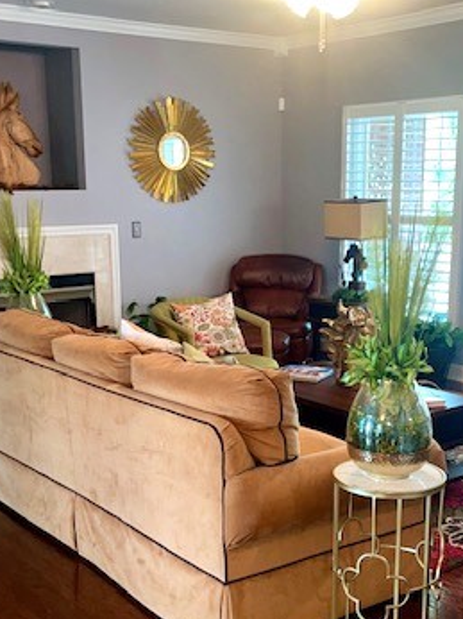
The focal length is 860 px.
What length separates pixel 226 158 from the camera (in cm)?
744

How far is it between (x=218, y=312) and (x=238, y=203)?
1.98 m

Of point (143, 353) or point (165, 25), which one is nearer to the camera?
point (143, 353)

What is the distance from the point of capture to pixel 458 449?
4.79 metres

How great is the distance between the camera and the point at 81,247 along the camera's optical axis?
6588 mm

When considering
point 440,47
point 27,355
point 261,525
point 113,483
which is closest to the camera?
point 261,525

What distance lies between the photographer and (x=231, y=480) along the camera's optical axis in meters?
2.53

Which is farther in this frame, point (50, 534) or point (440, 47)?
point (440, 47)

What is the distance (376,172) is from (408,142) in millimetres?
389

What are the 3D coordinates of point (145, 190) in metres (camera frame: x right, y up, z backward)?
(-0.68, 0.94, -6.94)

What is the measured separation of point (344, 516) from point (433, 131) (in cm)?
436

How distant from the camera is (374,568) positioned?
9.59 feet

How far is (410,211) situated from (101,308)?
99.6 inches

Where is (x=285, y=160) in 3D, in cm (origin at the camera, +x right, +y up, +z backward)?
(49, 134, -784)

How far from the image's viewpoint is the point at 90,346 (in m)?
3.33

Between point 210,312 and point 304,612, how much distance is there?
3.21m

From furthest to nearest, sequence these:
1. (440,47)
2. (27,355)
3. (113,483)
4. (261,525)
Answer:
(440,47), (27,355), (113,483), (261,525)

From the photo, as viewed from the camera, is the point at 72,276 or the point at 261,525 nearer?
the point at 261,525

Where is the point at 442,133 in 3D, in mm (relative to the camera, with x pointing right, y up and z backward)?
(1579, 1311, -6464)

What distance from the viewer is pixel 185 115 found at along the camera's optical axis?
23.3ft

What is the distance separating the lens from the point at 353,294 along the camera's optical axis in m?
5.52

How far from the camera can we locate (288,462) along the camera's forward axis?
2.70 m

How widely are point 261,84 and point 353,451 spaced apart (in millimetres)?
5570
